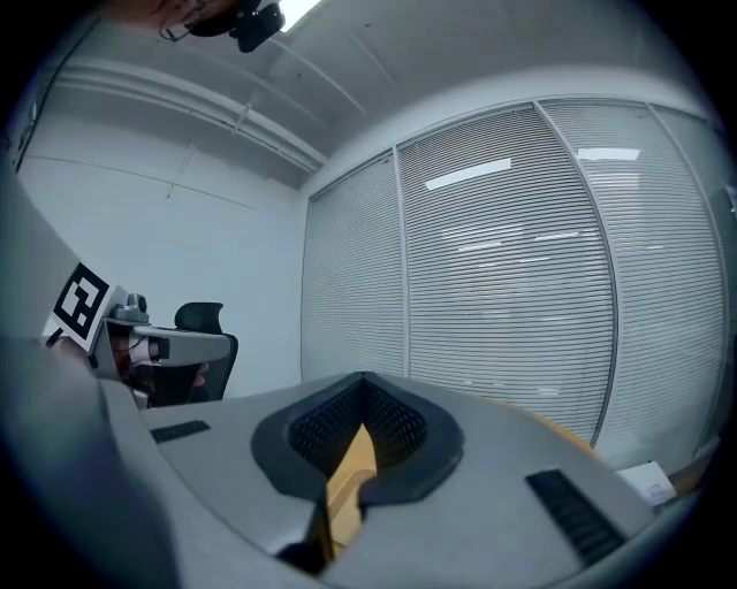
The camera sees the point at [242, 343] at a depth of 1.32 m.
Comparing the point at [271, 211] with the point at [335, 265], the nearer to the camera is the point at [335, 265].
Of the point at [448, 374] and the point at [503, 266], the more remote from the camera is the point at [448, 374].
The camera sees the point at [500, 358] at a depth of 0.68 m.
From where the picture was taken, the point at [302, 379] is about 1.62 m away.
